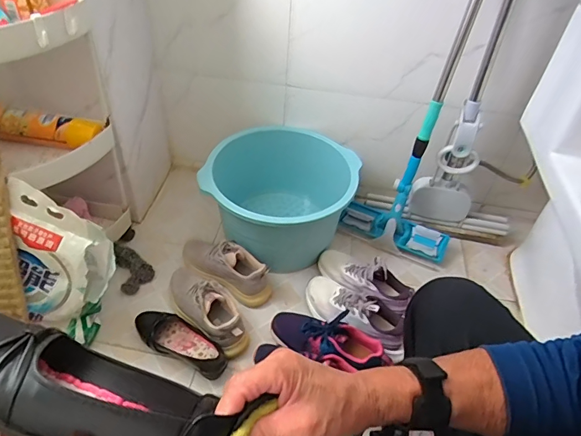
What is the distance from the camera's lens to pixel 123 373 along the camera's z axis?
37.1 centimetres

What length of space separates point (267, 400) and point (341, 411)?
6.0cm

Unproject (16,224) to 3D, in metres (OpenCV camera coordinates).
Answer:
(-0.501, 0.010, 0.769)

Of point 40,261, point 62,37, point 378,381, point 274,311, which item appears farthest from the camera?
point 274,311

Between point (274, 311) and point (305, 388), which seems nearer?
point (305, 388)

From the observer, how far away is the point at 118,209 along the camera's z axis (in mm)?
1098

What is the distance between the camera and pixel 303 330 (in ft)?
2.954

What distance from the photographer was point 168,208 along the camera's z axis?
1369mm

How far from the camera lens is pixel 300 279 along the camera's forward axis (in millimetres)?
1093

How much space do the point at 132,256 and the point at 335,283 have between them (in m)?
0.506

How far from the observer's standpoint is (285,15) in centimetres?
96.9

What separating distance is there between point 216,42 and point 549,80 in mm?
766

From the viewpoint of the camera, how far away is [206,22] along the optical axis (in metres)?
1.004

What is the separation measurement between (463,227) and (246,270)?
60.7cm

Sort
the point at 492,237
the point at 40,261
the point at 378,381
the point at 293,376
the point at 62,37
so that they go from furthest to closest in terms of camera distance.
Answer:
the point at 492,237, the point at 40,261, the point at 62,37, the point at 378,381, the point at 293,376

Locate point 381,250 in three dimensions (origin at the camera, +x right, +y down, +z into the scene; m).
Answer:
(0.246, 0.085, 1.167)

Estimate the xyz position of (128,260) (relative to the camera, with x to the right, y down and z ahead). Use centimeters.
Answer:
(-40.4, 10.5, 106.2)

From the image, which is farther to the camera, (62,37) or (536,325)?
(536,325)

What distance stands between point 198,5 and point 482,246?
97.0 cm

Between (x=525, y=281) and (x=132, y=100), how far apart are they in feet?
3.753

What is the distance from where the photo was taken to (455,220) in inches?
46.69

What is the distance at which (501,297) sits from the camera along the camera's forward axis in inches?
42.93

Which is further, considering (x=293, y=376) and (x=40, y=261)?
(x=40, y=261)
